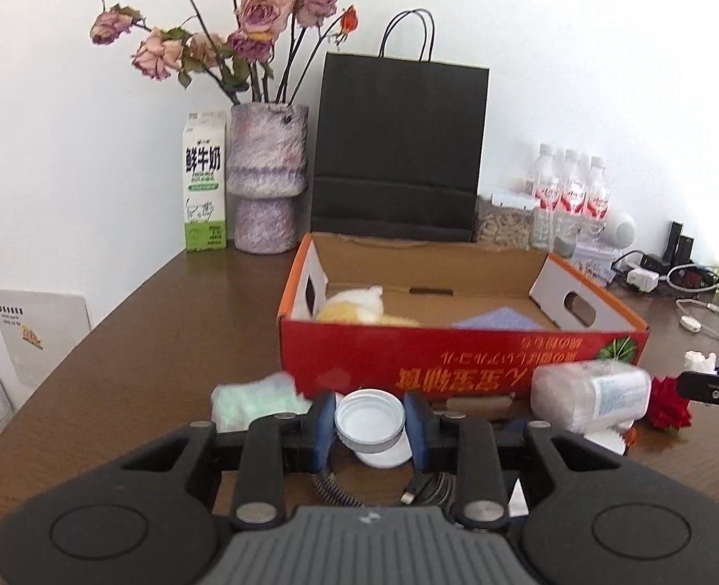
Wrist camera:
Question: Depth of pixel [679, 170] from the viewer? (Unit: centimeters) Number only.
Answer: 65.0

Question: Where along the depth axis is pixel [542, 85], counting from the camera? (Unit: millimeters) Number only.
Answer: 606

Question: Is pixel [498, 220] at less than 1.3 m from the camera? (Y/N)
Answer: Y

